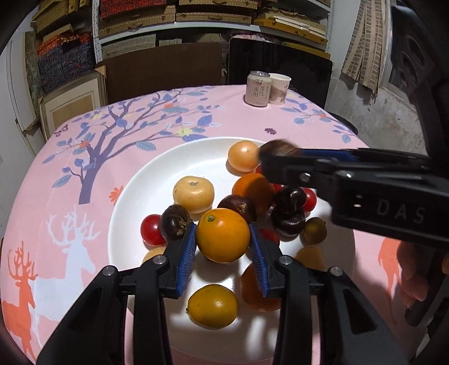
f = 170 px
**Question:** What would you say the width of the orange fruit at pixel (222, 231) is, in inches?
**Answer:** Probably around 1.4 inches.

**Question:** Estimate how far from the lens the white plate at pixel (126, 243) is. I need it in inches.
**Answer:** Maybe 5.6 inches.

